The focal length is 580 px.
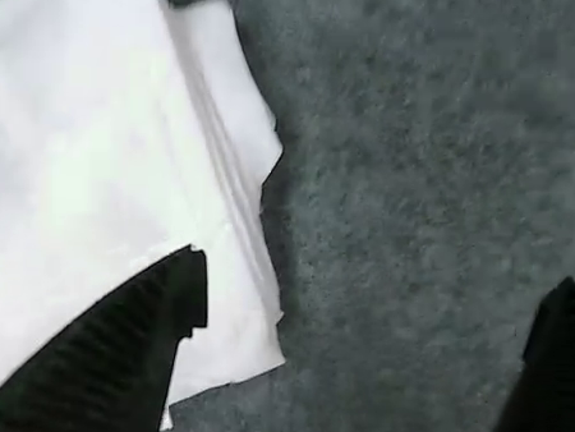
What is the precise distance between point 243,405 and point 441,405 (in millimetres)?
78

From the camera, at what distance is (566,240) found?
0.241 m

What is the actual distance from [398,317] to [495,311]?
40mm

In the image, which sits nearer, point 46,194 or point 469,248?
point 46,194

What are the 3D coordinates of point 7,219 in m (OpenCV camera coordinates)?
(-0.088, 0.001, 0.176)

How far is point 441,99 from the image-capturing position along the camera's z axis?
0.226 metres

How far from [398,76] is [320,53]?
31 millimetres

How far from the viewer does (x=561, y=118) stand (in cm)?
23.5

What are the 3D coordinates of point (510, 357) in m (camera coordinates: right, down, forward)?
(0.087, 0.055, 0.240)

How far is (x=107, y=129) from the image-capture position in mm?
177

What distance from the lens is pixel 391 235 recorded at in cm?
22.7

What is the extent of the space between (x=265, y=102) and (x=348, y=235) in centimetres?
6.2

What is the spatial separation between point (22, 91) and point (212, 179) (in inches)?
2.55

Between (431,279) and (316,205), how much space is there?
54 millimetres

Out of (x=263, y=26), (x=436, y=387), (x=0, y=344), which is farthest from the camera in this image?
(x=436, y=387)

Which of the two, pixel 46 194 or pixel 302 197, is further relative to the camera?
pixel 302 197

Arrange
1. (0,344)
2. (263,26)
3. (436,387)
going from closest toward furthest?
(0,344), (263,26), (436,387)

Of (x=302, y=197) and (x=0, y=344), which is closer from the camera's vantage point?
(x=0, y=344)

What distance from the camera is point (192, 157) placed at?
182 mm

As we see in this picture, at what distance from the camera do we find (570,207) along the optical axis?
240 mm

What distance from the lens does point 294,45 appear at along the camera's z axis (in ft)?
0.698

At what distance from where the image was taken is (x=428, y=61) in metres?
0.223

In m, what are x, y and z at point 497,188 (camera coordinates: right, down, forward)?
(0.082, -0.011, 0.234)
